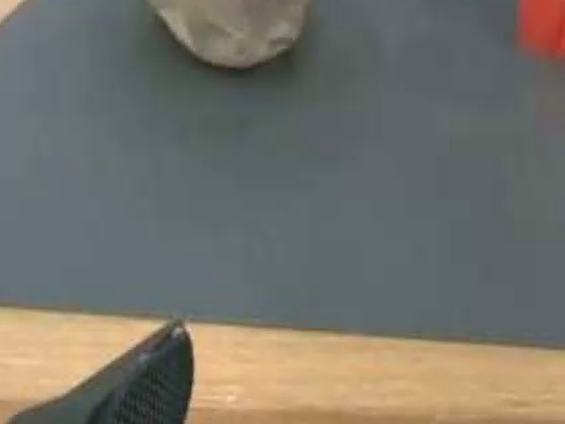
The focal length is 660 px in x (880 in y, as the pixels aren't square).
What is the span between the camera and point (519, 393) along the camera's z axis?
0.233 metres

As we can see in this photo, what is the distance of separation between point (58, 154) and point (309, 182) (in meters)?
0.125

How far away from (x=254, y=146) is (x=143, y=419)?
0.266m

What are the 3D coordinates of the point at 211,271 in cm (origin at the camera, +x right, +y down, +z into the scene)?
(-2.9, 1.9, 28.9)

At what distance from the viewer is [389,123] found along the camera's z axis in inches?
15.04

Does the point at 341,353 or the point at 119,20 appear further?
the point at 119,20

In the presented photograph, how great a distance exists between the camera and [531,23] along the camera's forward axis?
1.478 ft

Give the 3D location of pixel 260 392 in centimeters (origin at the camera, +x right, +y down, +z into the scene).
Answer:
(-0.7, 4.9, 23.9)

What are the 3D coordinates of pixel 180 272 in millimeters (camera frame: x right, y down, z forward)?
(-42, 20, 288)

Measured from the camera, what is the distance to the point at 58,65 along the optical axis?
16.91 inches

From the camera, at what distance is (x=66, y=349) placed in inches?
10.27

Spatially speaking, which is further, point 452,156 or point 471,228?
point 452,156

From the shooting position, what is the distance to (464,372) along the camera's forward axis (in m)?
0.241

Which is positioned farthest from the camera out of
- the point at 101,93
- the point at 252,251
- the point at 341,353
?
the point at 101,93

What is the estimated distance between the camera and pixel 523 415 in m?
0.226

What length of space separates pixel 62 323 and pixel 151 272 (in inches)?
1.45

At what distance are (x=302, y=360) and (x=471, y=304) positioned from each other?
7.4cm

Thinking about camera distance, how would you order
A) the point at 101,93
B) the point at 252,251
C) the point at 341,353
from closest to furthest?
the point at 341,353
the point at 252,251
the point at 101,93

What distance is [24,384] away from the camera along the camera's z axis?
251 millimetres

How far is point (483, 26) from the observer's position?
1.617ft

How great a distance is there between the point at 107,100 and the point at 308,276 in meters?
0.170

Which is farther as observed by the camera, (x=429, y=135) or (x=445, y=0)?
(x=445, y=0)

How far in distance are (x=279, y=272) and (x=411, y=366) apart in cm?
6.9
